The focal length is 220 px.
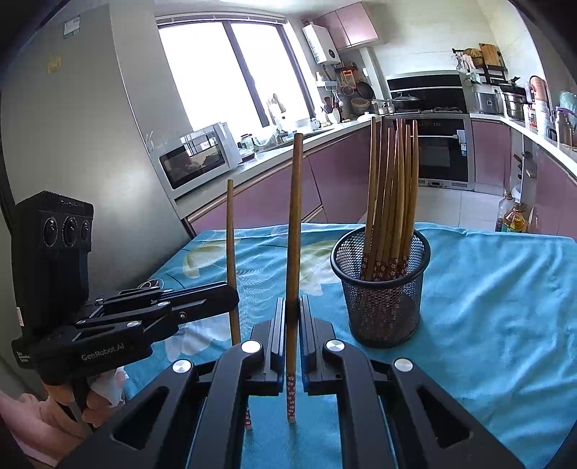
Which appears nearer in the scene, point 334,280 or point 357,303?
point 357,303

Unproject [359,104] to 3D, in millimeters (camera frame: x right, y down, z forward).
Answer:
(835, -1746, 2146)

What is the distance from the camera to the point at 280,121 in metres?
1.550

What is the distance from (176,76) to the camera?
1.026 meters

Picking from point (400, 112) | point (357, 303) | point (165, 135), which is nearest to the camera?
point (357, 303)

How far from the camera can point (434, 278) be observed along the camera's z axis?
238mm

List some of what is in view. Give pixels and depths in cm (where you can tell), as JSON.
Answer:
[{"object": "blue flowered tablecloth", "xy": [487, 307]}, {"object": "black mesh cup", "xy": [382, 289]}, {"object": "microwave", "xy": [195, 159], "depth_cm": 86.9}]

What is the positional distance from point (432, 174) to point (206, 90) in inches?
86.65

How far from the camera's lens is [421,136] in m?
1.666

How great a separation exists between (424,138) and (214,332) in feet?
7.610

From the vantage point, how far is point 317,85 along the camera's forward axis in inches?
72.05

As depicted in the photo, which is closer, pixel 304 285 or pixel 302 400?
pixel 302 400

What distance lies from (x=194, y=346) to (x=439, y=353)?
0.307 meters

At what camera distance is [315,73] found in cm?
179.2

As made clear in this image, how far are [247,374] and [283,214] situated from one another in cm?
101.5

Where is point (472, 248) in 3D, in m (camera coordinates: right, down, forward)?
(0.271, -0.003, 0.245)

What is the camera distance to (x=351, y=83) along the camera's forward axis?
6.658 ft

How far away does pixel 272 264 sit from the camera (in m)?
0.382
